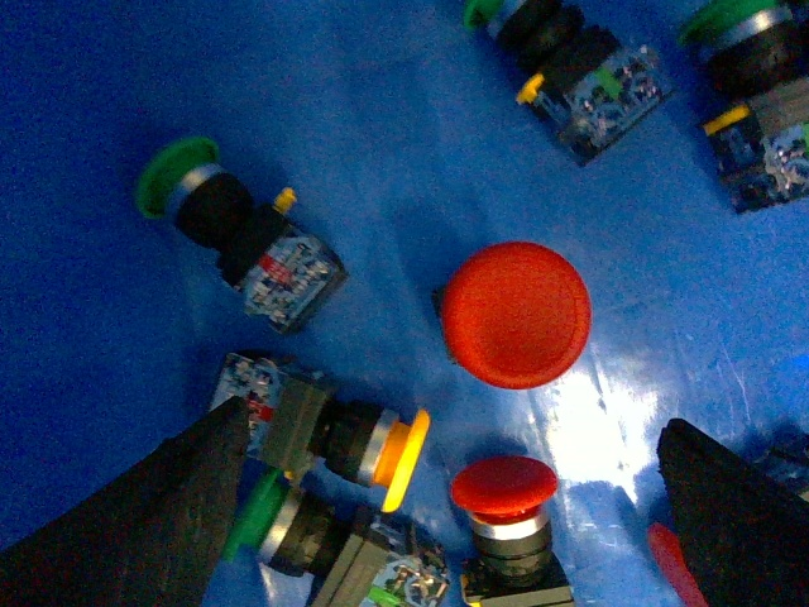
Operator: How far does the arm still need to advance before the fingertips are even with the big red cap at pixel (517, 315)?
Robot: 3.0cm.
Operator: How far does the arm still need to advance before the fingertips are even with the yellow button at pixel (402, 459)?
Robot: 4.1cm.
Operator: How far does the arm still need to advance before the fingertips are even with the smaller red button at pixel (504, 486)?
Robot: 4.0cm.
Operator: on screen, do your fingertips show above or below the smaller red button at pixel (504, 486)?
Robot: In the photo, the fingertips are above the smaller red button at pixel (504, 486).
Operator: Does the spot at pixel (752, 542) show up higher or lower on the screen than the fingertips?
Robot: In the photo, the spot at pixel (752, 542) appears lower than the fingertips.
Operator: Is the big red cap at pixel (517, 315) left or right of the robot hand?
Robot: For the big red cap at pixel (517, 315), it's right.
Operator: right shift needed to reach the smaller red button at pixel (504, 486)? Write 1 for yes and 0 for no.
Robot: 1
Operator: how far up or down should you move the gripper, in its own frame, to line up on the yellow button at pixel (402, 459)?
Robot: The TCP, moving up or down in the gripper frame to center on the yellow button at pixel (402, 459), needs to go 5.6cm down.
